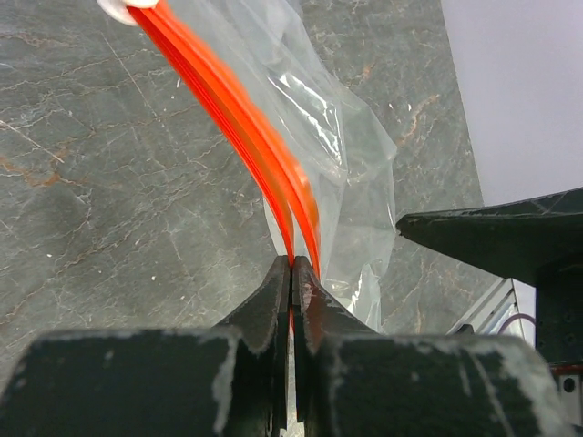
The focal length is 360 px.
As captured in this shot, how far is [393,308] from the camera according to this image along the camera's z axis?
42.0cm

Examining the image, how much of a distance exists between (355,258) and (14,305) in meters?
0.293

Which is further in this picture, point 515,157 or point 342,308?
point 515,157

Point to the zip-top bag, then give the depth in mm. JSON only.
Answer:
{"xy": [339, 159], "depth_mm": 381}

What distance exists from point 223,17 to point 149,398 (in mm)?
330

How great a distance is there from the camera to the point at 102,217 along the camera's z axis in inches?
8.90

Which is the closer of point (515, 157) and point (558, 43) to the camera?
point (558, 43)

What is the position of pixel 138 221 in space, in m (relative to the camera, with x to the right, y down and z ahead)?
(-0.107, 0.003, 0.240)

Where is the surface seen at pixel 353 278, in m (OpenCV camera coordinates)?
(0.061, 0.065, 0.384)

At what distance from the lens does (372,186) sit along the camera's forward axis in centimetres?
41.3

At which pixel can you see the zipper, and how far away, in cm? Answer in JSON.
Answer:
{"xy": [241, 114], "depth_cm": 10.5}

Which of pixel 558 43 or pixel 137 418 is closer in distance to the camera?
pixel 137 418

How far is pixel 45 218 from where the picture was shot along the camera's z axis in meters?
0.206

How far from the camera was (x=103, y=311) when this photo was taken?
0.221 m

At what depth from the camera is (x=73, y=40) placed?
22.4 cm

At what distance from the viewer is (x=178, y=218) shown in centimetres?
25.9

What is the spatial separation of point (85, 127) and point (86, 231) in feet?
0.217

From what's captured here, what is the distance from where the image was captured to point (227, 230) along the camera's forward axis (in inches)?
11.20

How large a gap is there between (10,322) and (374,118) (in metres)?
0.392
